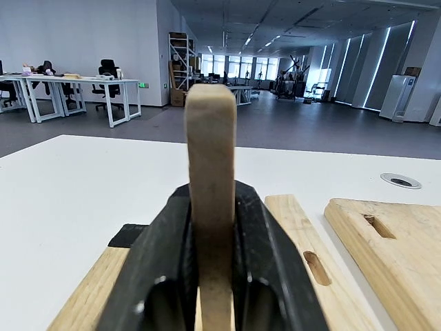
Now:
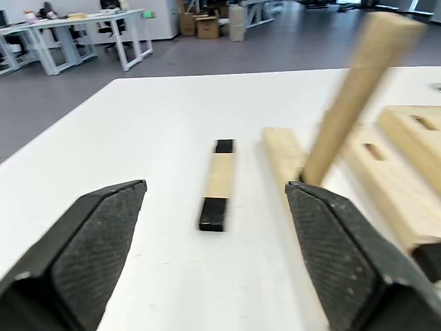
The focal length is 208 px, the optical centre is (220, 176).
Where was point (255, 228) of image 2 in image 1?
out of view
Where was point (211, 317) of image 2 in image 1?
out of view
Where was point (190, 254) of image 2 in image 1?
out of view
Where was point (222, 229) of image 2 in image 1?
out of view
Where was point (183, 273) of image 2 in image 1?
out of view
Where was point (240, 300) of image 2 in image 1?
out of view
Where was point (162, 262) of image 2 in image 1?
out of view
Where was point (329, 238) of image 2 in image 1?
on the gripper
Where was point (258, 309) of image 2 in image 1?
out of view
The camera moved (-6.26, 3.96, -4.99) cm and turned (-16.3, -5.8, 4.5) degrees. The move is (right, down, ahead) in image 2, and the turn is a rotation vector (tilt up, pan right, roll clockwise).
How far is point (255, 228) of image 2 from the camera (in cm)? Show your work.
Same point in image 1: out of view, so can't triangulate
Estimated depth ≈ 18.4 cm
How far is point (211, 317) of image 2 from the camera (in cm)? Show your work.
Same point in image 1: out of view, so can't triangulate
Estimated depth ≈ 13.7 cm
